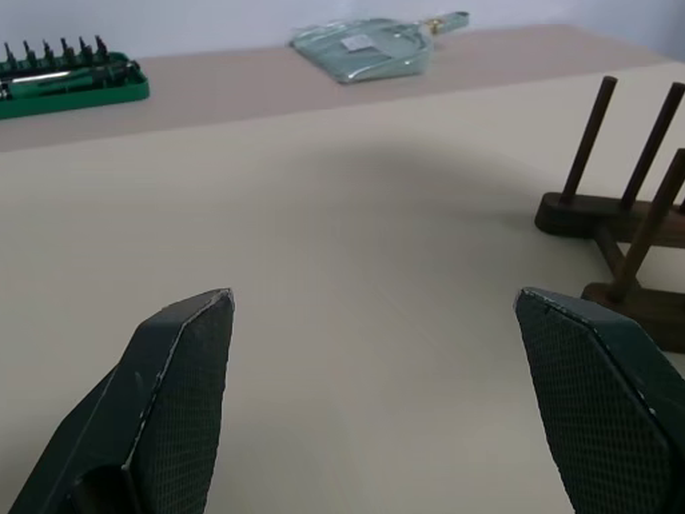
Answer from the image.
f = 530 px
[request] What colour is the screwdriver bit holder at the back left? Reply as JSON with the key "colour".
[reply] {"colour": "green"}
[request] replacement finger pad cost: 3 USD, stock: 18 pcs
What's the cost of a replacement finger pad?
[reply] A replacement finger pad costs 3 USD.
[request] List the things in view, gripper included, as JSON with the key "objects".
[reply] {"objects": ["gripper jaws", "tabletop", "wooden peg rack", "screwdriver bit set", "clear pouch"]}
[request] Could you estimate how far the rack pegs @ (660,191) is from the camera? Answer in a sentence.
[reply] The range from the camera to the rack pegs @ (660,191) is 0.219 m.
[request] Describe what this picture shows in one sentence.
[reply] A robot gripper's two dark jaws are open over a mostly empty pale tabletop, with a dark wooden peg rack on the right, a green bit set at the back left and a clear pouch at the back.
